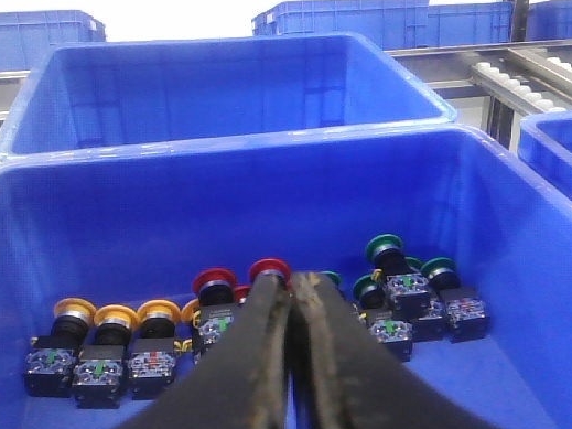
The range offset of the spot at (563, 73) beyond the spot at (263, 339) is ninety-eight centimetres.
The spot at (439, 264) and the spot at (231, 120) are thirty-nine centimetres apart.
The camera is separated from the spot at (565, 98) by one hundred six centimetres.
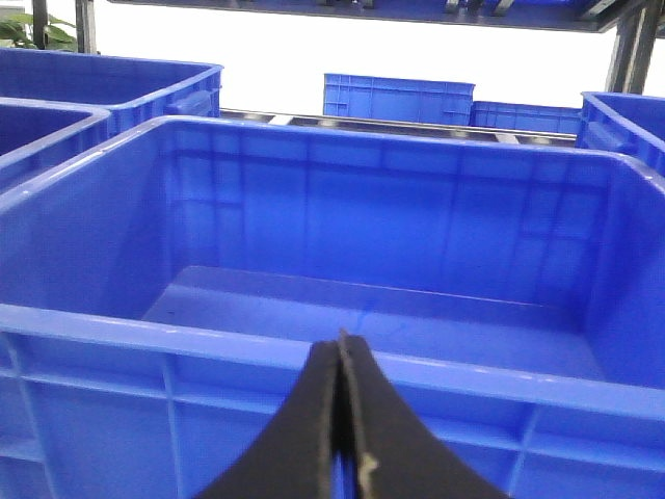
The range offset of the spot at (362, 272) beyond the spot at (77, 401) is thirty-one centimetres.
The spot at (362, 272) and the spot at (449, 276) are nine centimetres apart.
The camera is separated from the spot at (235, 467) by seven centimetres.
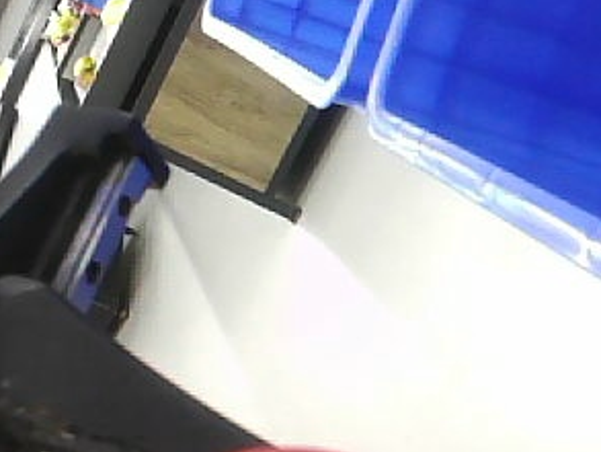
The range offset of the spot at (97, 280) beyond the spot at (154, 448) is four centimetres.
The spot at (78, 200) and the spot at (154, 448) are six centimetres apart.
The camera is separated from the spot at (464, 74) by forty-eight centimetres.
